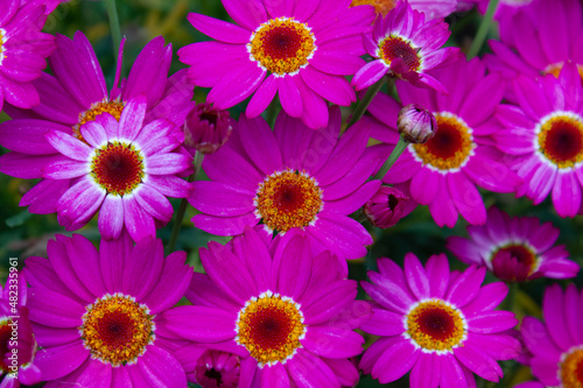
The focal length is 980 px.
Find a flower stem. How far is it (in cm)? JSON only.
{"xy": [183, 205], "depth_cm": 24.0}
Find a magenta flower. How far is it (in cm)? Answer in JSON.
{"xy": [275, 312], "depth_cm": 24.1}
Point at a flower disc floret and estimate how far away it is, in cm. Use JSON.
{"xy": [271, 327], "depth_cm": 24.0}
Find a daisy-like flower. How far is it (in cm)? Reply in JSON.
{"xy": [289, 183], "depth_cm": 25.5}
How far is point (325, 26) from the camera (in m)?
0.250
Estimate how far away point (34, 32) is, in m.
0.235
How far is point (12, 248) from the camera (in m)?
0.284
